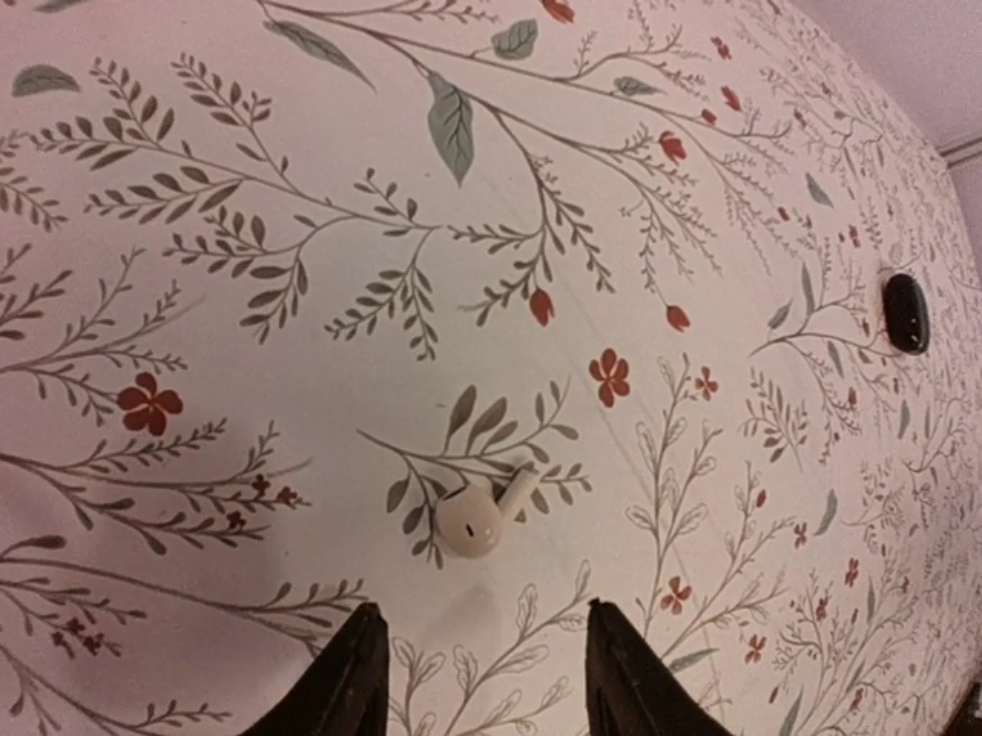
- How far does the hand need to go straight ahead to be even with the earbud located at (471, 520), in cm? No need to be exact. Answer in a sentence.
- The remaining forward travel before the fingers are even with the earbud located at (471, 520) is 4 centimeters.
